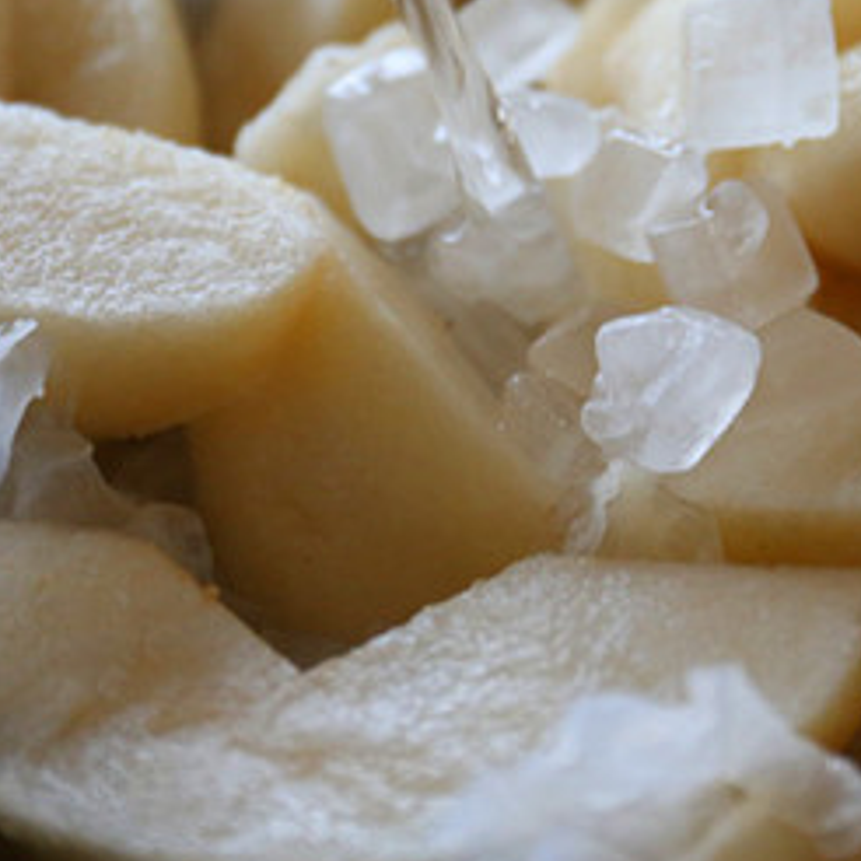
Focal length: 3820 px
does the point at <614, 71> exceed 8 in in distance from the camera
yep
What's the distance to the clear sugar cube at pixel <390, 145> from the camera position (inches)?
Approximately 13 in.
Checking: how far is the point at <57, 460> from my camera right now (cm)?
I'd say 31 cm.
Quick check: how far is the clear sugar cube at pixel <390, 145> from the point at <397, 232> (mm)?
The distance is about 8 mm.
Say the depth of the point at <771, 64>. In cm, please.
Somewhere near 32 cm.
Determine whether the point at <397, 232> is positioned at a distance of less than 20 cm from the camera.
nope
